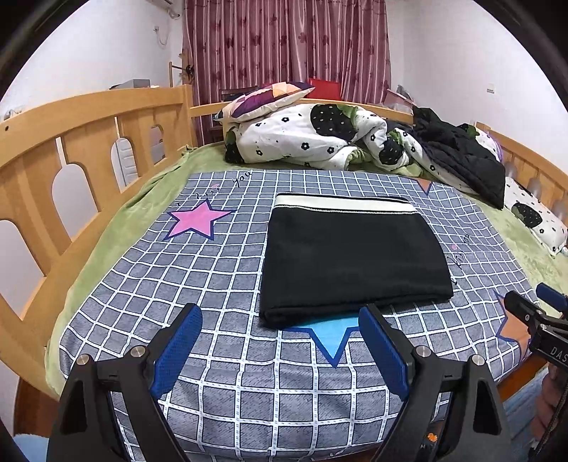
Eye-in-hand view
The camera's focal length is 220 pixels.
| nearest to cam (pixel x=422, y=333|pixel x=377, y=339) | Pixel x=377, y=339 |
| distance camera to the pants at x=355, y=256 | 33.4 centimeters |
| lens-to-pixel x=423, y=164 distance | 75.2 centimeters |
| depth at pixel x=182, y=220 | 49.5 centimeters |
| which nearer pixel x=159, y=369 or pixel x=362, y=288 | Pixel x=159, y=369 |
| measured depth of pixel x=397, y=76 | 176.2 centimeters |
